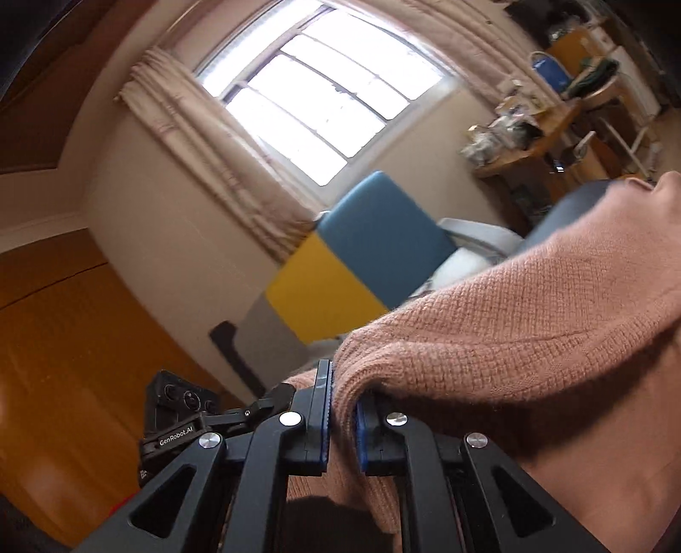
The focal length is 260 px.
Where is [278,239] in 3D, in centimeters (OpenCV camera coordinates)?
(-28.8, -27.6, 119.3)

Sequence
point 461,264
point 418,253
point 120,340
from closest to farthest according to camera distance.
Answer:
point 461,264
point 418,253
point 120,340

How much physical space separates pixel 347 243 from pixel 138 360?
1436 millimetres

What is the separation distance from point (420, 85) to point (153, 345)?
7.400ft

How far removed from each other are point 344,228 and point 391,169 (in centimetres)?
44.0

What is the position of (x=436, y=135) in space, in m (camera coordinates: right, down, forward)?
(0.475, -0.806, 1.050)

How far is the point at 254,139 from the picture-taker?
1062 millimetres

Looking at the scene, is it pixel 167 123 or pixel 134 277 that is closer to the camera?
pixel 167 123

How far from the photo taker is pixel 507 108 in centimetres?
71.3

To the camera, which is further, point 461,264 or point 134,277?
point 134,277

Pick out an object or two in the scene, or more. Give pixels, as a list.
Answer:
- sweater (510, 340)
- bright window (323, 98)

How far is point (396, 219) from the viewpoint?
0.96 meters

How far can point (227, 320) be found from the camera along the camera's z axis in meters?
1.49

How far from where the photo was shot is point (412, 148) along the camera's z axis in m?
1.10

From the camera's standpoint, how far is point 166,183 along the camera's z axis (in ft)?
4.08

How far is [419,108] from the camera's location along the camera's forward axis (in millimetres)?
1046

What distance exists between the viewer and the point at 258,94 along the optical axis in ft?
3.72

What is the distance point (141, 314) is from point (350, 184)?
64.78 inches
